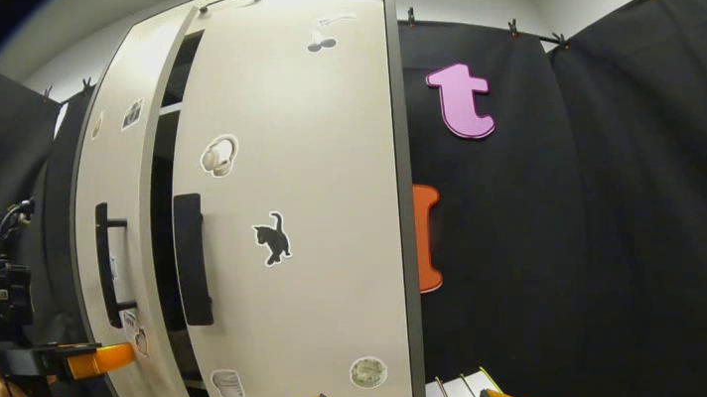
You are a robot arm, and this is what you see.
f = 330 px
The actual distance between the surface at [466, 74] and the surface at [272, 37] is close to 31 inches.
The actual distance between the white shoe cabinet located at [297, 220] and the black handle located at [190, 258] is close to 4 inches.
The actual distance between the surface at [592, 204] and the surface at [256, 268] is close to 40 inches.
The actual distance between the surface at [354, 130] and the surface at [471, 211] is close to 24 inches.
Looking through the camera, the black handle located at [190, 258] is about 10 inches away.
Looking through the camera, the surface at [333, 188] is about 13 inches away.
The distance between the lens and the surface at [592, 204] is 32 inches.
